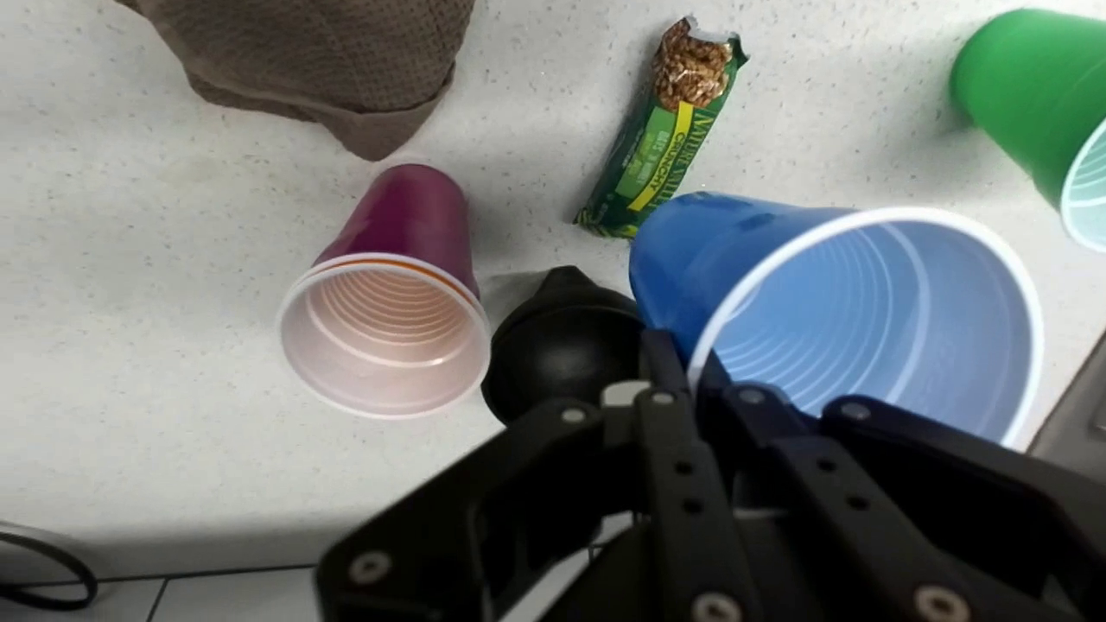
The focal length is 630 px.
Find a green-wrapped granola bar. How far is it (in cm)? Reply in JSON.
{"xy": [656, 148], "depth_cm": 33.6}
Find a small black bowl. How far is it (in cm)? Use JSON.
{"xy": [567, 345], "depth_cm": 41.6}
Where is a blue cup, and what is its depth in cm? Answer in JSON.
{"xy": [721, 251], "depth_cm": 16.0}
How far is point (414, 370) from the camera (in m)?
0.310
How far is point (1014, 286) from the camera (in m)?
0.149
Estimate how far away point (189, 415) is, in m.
0.487
